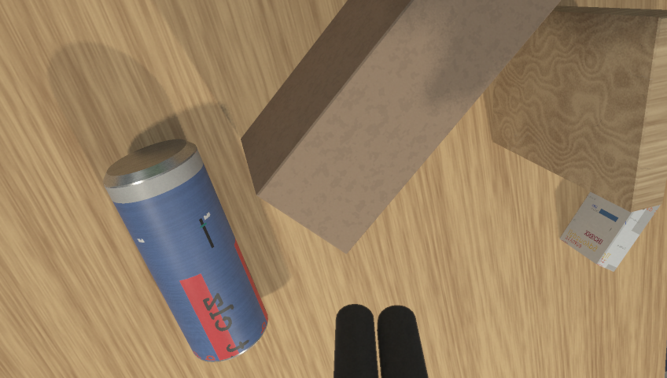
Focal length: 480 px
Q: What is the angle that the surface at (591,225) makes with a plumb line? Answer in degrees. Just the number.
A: 0
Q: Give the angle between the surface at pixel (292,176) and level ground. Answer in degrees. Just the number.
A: 0
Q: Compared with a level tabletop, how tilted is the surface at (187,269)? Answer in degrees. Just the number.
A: 3
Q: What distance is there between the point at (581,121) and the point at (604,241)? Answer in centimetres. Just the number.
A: 14.8
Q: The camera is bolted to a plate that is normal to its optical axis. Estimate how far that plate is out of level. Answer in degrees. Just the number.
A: 26
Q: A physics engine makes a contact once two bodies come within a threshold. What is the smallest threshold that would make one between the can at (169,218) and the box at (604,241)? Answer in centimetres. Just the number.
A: 24.5
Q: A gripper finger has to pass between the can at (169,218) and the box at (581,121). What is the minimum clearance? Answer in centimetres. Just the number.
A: 19.2
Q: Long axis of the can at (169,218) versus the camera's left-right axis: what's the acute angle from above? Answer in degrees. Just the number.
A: 74
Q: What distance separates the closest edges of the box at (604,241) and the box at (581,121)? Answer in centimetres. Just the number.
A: 9.2
